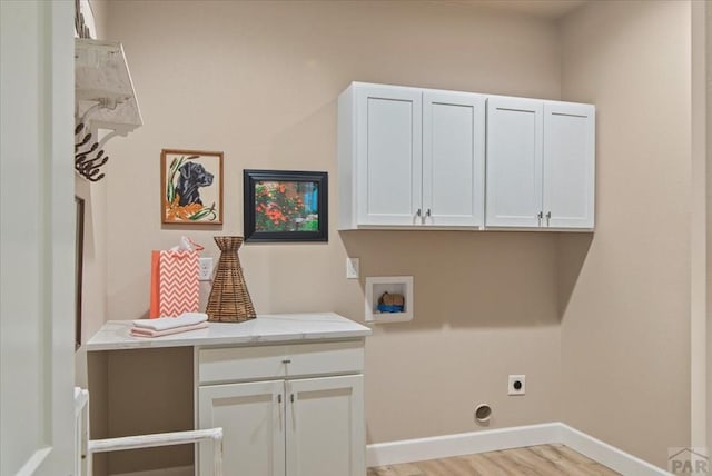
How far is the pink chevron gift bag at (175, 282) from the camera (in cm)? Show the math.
Edge pixels: (182, 236), (178, 315)
True size ≈ 36.8 cm
Size in pixels = sqrt((182 - 178)^2 + (315 - 236)^2) = 79 px
Focal length ≈ 540 px
Distance from the camera = focal length * true size / size in pixels = 540 * 36.8 / 79 = 251.5 cm
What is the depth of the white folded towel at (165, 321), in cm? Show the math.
Edge pixels: (133, 326), (207, 315)
True size ≈ 31.4 cm
Size in pixels = sqrt((207 - 133)^2 + (326 - 315)^2) = 75 px
Distance from the camera = focal length * true size / size in pixels = 540 * 31.4 / 75 = 226.1 cm
